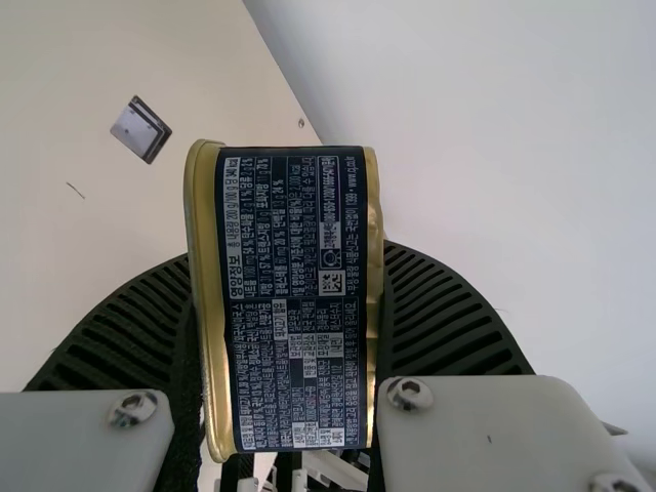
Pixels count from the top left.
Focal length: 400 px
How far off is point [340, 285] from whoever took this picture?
I'd say 4.0 in.

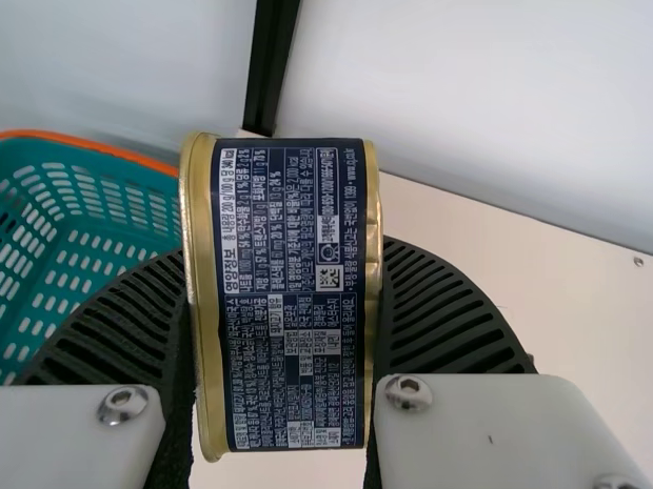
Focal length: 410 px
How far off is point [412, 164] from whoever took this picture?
I'd say 24.2 in.

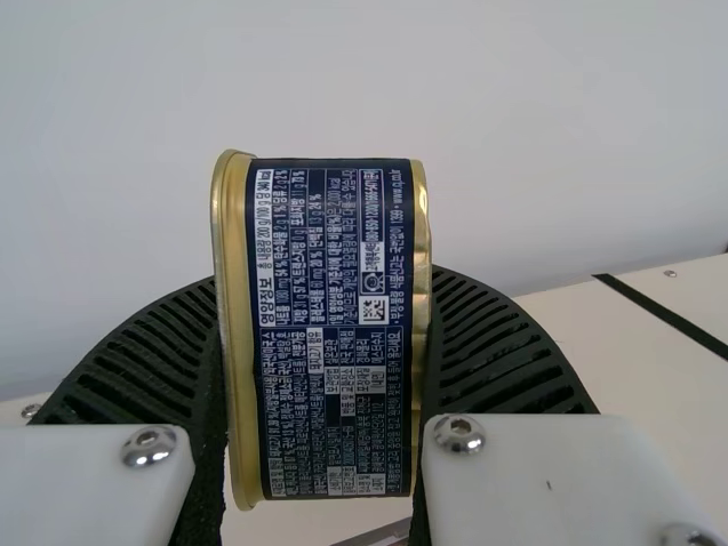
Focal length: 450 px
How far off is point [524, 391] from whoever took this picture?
I'd say 3.4 in.

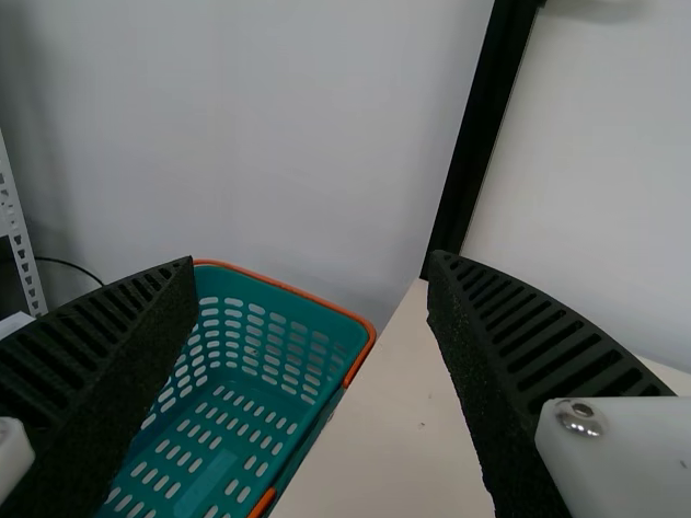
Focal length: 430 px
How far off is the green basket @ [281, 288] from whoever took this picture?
I'd say 22.6 in.

